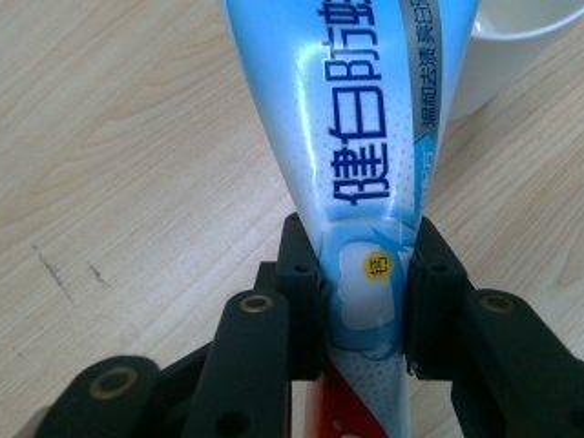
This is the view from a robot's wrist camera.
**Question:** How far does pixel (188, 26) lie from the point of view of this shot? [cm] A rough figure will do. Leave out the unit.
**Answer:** 23

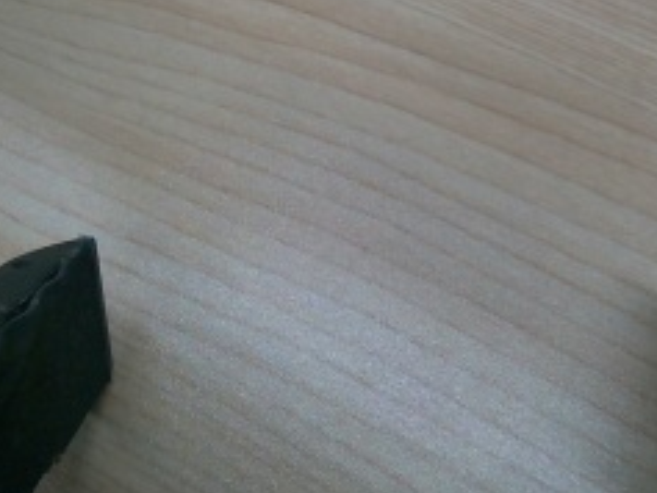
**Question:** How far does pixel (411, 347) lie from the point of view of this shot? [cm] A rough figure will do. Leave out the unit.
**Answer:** 10

